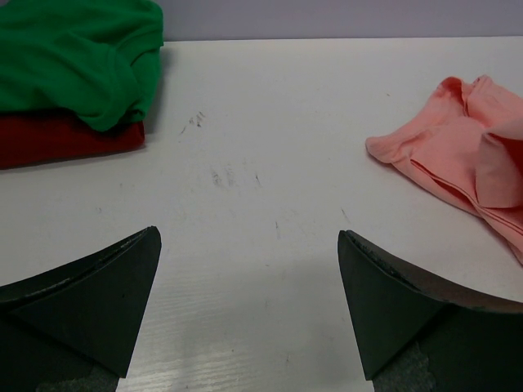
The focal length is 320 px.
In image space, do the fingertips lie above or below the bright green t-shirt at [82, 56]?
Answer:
below
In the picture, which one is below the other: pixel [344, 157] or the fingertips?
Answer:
the fingertips
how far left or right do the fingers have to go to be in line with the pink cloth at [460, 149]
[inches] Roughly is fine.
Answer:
right by 8
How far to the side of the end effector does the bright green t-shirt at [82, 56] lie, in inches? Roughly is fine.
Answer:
left by 6
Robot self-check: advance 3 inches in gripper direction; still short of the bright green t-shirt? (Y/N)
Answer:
Y
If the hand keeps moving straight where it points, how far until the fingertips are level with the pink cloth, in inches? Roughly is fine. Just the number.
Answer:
7
